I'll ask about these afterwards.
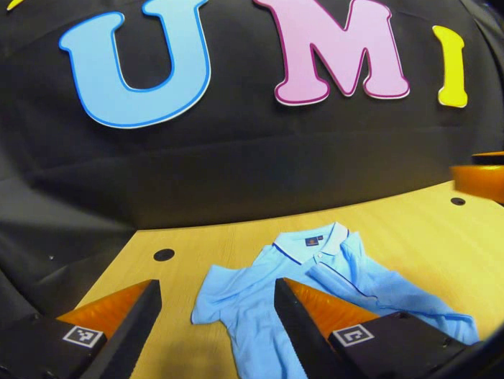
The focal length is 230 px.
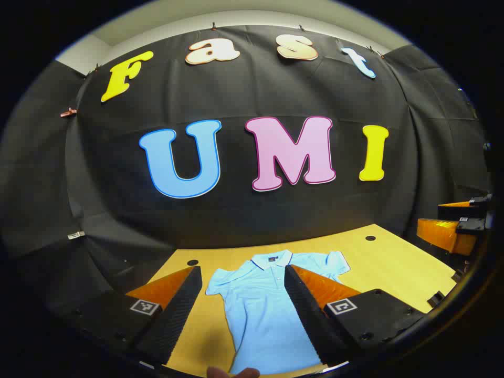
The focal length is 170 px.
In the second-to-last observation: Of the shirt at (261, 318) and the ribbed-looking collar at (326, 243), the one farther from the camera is the ribbed-looking collar.
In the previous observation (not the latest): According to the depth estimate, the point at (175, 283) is 408 mm from the camera.
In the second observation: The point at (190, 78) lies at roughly 516 mm from the camera.
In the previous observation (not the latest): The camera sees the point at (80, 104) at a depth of 354 mm.
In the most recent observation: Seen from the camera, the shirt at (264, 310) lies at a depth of 360 mm.
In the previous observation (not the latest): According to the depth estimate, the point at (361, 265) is 387 mm from the camera.
